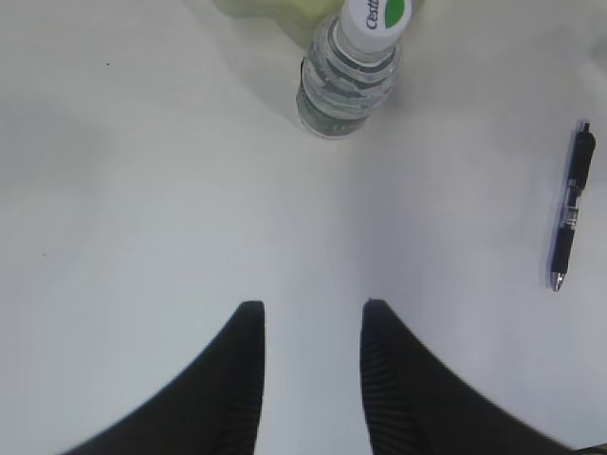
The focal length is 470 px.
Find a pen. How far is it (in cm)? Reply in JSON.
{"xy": [584, 144], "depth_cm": 40.5}
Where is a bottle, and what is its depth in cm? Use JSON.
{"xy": [351, 62], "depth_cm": 25.5}
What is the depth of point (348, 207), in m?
0.395
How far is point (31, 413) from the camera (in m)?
0.372
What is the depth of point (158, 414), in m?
0.071
